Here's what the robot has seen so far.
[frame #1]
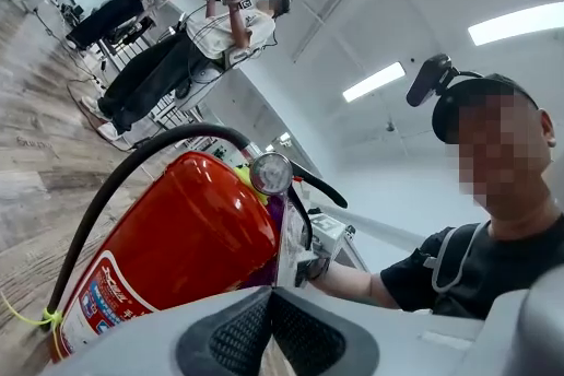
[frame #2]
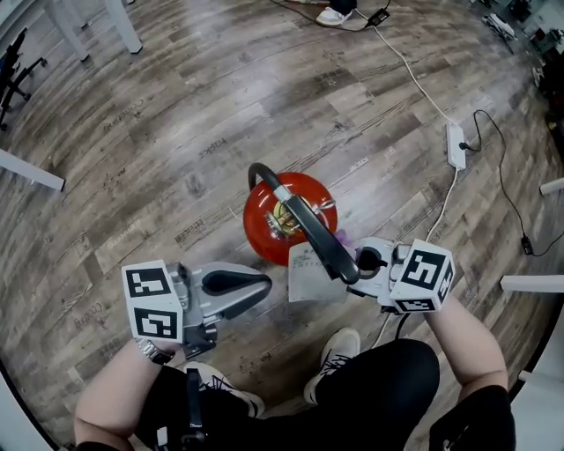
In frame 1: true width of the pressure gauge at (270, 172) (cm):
3.6
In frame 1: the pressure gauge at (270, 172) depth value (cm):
13.5
